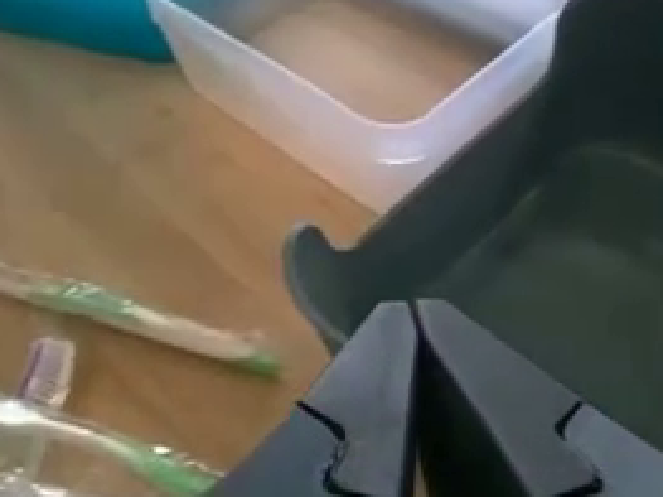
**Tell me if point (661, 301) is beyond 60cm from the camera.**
No.

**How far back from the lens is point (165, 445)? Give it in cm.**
About 31.1cm.

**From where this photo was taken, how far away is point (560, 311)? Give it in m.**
About 0.324m.

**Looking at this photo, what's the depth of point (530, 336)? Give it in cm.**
About 31.9cm.

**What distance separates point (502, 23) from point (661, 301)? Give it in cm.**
About 16.2cm.

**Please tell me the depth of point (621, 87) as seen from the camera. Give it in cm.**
About 34.9cm.

